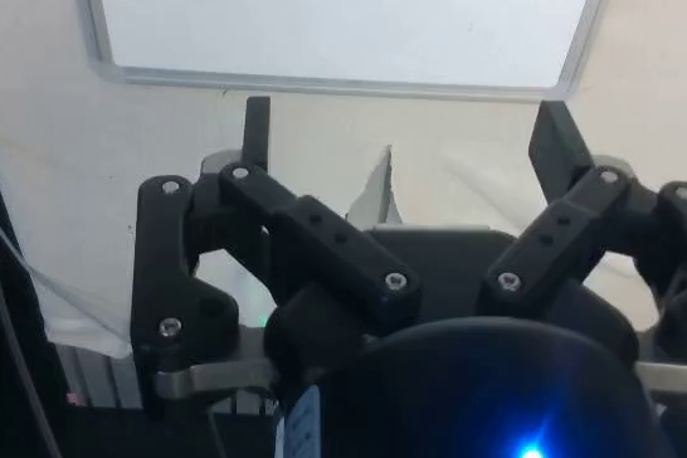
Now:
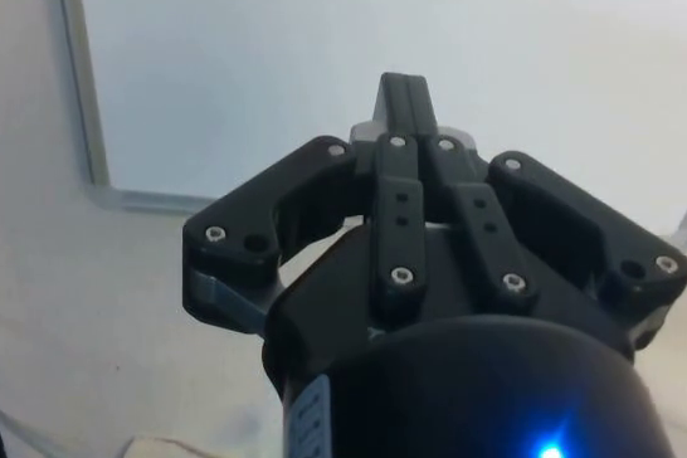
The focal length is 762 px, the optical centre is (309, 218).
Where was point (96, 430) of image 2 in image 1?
[116, 285]
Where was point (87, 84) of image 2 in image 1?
out of view
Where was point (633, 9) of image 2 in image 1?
out of view
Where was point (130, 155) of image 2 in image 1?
[127, 34]
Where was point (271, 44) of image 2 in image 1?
out of view
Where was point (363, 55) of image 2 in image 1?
out of view
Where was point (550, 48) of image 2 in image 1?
out of view
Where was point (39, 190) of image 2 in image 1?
[59, 68]
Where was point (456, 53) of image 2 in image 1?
out of view
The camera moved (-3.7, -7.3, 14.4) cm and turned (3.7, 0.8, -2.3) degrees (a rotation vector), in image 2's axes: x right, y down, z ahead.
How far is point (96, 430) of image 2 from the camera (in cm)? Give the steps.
In image 1: (116, 285)
Lens distortion: small
With the camera's turn undone = (116, 285) rotated by (-3.7, -0.8, 2.3) degrees = (100, 327)
Disparity in y = 327 - 430 = -103 px
Pixels from centre = 327 - 218 = 109 px
Depth = (focal length * move down - pixels from centre * move ahead) / disparity = (762 * (-7.3) - 109 * 14.4) / (-103) = (-5562.6 - 1569.6) / (-103) = -7132.2 / (-103) = 69.2 cm
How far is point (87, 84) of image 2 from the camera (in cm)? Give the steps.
In image 1: out of view, so can't triangulate
Depth by eye ≈ 43.2 cm
